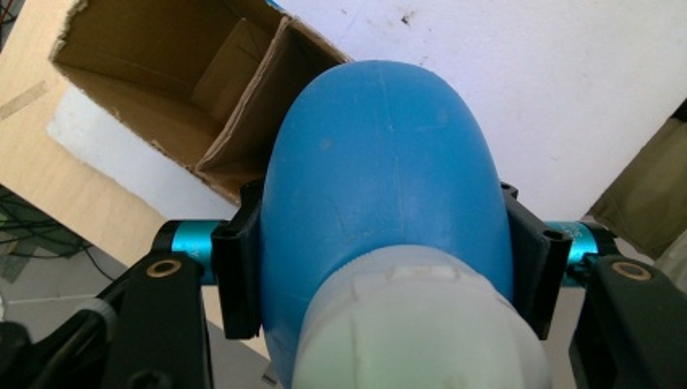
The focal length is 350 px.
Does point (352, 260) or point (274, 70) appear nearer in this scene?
point (352, 260)

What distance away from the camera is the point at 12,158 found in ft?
1.305

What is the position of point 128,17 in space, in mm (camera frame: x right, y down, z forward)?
(-135, -112, 220)

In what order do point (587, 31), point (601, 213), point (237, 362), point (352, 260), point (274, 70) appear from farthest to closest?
point (237, 362) → point (601, 213) → point (587, 31) → point (274, 70) → point (352, 260)

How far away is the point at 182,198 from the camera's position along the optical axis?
0.375 m

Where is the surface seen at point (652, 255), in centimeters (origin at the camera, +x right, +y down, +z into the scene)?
(44.0, 8.6, 49.8)

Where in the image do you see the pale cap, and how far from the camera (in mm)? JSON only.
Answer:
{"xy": [417, 323], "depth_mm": 51}

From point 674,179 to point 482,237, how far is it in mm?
529

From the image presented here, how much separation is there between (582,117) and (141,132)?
374 millimetres

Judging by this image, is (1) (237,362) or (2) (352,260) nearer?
(2) (352,260)

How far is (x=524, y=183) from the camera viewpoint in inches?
13.83

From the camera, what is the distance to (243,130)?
210 mm

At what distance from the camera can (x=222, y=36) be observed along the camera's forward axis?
33.3cm

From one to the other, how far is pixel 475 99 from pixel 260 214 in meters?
0.305

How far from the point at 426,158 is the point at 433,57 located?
11.39 inches

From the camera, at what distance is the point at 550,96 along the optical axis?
1.101ft

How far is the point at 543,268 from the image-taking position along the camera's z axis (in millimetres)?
80

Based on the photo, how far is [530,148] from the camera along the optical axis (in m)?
0.345
